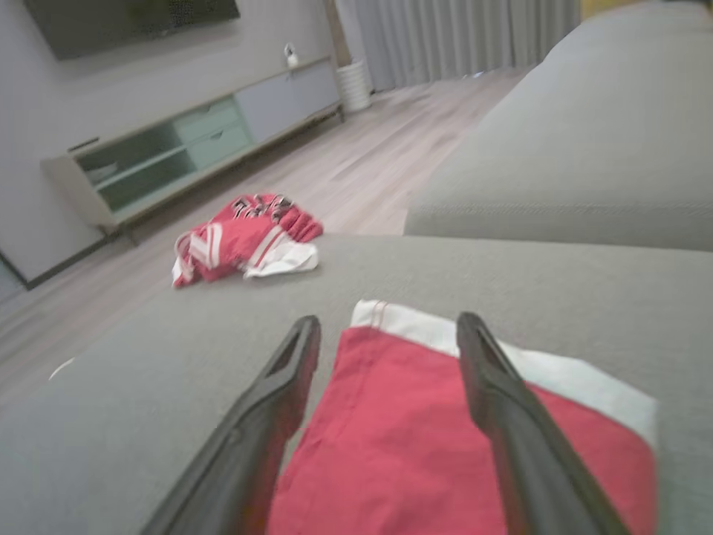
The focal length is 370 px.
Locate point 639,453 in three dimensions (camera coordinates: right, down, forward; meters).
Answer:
(0.116, 0.076, 0.134)

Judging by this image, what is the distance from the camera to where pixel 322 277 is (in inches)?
15.95

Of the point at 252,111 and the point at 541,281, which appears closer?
the point at 541,281

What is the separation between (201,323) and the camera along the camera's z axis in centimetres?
40.6

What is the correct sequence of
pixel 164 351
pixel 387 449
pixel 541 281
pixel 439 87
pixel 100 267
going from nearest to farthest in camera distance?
pixel 387 449, pixel 541 281, pixel 164 351, pixel 100 267, pixel 439 87

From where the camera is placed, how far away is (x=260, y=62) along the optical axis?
2.888m

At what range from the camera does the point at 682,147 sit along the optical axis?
1.487 ft

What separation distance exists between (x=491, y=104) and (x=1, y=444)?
2672 millimetres

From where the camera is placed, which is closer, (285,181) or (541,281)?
(541,281)

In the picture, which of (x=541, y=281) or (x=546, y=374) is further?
(x=541, y=281)

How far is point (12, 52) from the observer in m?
1.811

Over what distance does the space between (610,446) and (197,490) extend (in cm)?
15.4

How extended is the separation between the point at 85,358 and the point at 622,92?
0.953 meters

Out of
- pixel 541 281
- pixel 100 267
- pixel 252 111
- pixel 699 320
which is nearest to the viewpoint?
pixel 699 320

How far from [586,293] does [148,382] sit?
38.8 cm

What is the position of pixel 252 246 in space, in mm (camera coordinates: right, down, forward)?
(-125, -25, 456)

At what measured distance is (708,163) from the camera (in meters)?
0.415

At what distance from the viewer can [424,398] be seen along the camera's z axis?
0.166 m

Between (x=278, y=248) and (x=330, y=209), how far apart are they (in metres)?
1.208

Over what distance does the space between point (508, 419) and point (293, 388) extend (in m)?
0.049

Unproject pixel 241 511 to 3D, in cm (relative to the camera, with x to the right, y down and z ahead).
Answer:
(-1.9, 4.1, 5.9)

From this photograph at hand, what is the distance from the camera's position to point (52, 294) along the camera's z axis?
179.8cm

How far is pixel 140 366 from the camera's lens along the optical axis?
37.7 centimetres
